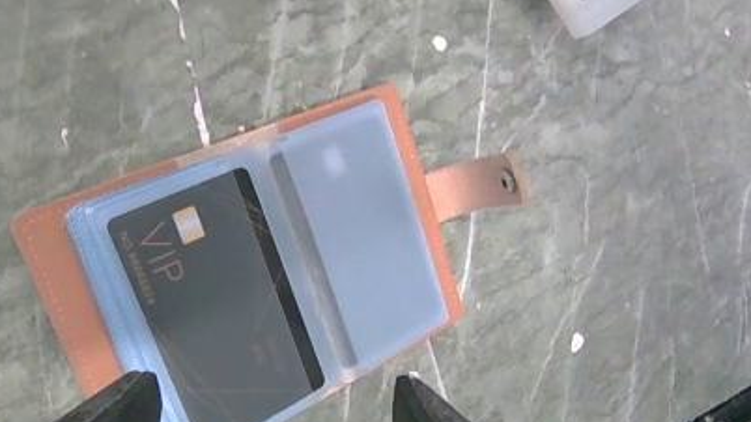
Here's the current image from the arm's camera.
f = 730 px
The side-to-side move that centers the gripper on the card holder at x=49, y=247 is 3 inches to the left.
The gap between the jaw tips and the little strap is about 7 inches.
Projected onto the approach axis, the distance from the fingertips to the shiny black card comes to 3 inches.
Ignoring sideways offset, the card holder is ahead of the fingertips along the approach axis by 3 inches.
